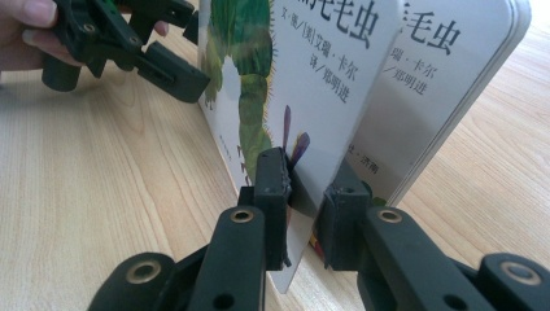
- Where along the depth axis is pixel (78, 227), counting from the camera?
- 16.3 cm
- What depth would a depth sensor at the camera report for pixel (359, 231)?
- 7.5 cm
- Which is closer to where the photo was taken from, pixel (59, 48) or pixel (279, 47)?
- Pixel (279, 47)
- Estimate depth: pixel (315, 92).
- 7.8 cm
